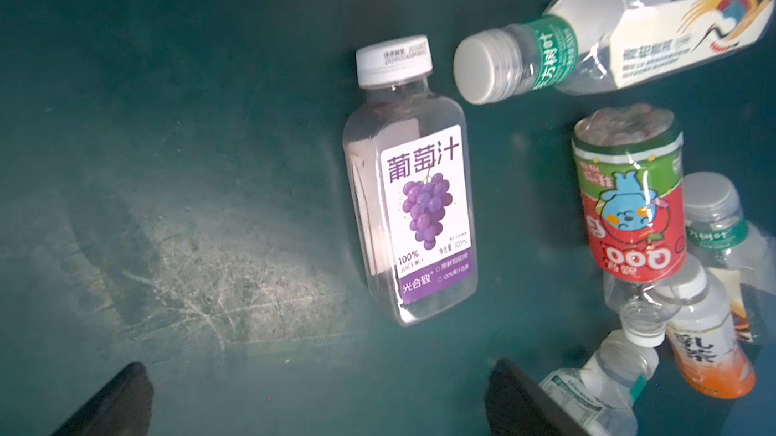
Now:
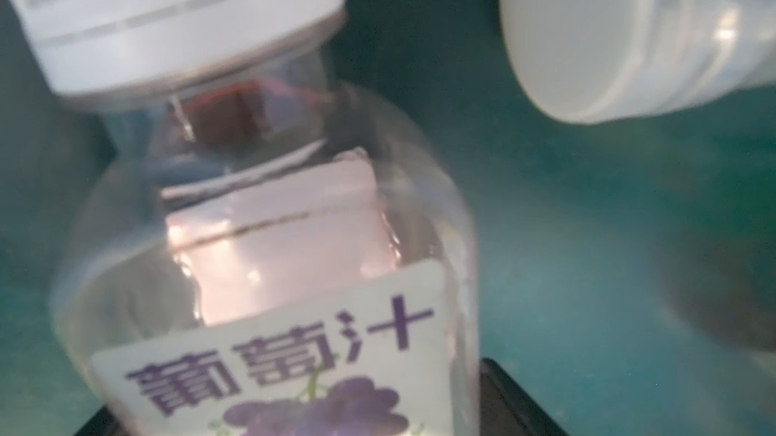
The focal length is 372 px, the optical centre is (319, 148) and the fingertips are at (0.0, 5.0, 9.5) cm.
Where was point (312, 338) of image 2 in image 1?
[431, 150]
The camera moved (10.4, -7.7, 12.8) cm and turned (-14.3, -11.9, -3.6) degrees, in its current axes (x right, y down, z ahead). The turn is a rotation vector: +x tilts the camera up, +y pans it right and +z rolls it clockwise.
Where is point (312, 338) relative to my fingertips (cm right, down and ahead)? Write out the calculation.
In image 1: (431, 150)
Lens distortion: small
Without the rotation = (431, 150) rotated by (14.3, 11.9, 3.6) degrees = (530, 61)
Shift in y = 61 - 338 = -277 px
Pixels from centre = 61 - 148 = -87 px
Depth = (focal length * move down - pixels from centre * move ahead) / shift = (372 * (-7.7) - (-87) * 12.8) / (-277) = (-2864.4 - (-1113.6)) / (-277) = -1750.8 / (-277) = 6.3 cm
Right of the camera ~ -0.1 cm
Down from the camera ~ 3.0 cm
From the fingertips = (right, down, depth) - fingertips = (-0.1, 3.0, 6.3) - (0.0, 5.0, 9.5) = (-0.1, -2.0, -3.2) cm
Would the fingertips close on that exact spot? no
